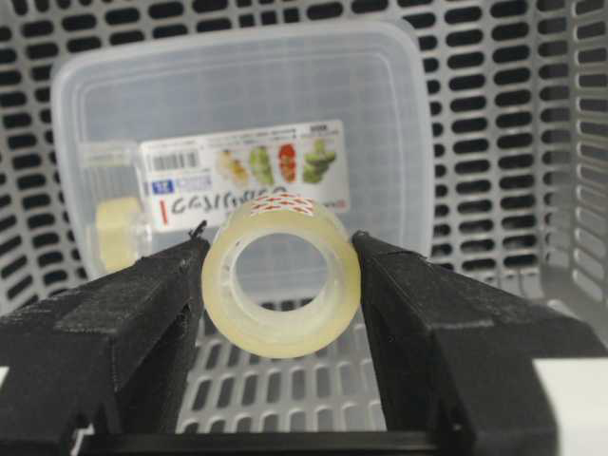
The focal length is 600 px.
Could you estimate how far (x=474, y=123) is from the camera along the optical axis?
41.0 cm

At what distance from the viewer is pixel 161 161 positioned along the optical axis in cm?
34.1

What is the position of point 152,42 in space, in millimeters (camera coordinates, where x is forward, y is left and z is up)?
(327, 76, 98)

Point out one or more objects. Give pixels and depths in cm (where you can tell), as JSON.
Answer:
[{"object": "printed label", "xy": [249, 175], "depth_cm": 34.1}, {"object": "clear plastic container", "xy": [238, 114]}, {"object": "shopping basket", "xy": [513, 142], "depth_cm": 41.2}, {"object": "cellophane tape", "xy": [282, 277], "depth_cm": 35.6}]

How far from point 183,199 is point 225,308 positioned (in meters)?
0.195

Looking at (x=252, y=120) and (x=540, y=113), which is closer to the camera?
(x=252, y=120)

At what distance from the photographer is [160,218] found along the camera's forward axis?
0.349m

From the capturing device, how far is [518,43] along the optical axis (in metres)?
0.394

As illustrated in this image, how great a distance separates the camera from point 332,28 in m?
0.322

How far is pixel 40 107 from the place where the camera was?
411 mm

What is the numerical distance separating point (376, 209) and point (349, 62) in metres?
0.083

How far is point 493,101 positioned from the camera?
0.402m

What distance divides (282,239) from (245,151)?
0.055 metres

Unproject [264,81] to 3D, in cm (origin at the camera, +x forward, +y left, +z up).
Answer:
(33.0, 1.5, 7.8)

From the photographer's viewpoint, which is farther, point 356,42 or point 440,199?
point 440,199

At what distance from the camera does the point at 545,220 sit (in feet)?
1.396

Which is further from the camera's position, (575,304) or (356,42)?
(575,304)

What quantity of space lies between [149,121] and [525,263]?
27.8cm
